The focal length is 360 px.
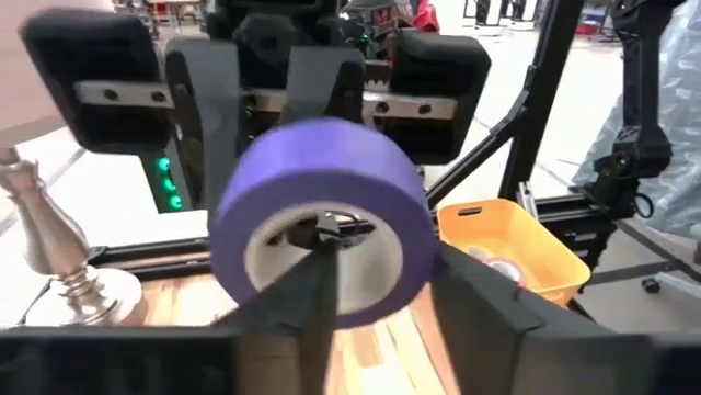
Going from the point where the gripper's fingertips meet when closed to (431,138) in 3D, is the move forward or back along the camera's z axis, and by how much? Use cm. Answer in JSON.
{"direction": "forward", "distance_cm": 6.7}

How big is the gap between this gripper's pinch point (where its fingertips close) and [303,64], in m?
0.085

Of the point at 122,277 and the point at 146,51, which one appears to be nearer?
the point at 146,51

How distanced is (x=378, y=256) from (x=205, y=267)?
48.7 cm

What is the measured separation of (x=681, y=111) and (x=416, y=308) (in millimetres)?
1949

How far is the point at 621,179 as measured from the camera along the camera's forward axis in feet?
2.191

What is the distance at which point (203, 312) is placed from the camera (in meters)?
0.477

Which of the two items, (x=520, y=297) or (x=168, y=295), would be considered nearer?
(x=520, y=297)

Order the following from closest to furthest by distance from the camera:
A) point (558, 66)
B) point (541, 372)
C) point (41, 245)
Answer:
point (541, 372)
point (41, 245)
point (558, 66)

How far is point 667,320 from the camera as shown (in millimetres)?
1388

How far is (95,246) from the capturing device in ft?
1.765

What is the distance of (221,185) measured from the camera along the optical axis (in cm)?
11.8

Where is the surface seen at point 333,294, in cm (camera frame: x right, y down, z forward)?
(-0.5, 2.4, 9.1)

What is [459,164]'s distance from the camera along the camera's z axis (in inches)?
23.28

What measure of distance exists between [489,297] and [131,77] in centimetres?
16.2

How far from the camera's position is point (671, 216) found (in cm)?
174.6

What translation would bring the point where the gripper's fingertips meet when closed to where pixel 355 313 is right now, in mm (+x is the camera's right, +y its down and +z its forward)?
(-9, 16, 0)

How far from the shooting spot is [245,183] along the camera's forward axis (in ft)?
0.293

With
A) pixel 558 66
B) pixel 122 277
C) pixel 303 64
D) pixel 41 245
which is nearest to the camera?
pixel 303 64

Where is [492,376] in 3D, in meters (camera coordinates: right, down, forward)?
(0.027, 0.035, 0.069)

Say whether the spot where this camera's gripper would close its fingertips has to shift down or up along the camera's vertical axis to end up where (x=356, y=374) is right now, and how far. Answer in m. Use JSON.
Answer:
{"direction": "down", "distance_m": 0.194}

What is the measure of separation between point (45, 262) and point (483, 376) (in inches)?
17.99

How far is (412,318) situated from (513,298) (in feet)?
1.530

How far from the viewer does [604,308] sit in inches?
56.14

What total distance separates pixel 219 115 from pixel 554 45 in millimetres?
549

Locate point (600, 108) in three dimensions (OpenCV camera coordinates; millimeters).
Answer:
(2173, -807, 3078)

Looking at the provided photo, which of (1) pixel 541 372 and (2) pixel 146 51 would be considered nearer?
(1) pixel 541 372
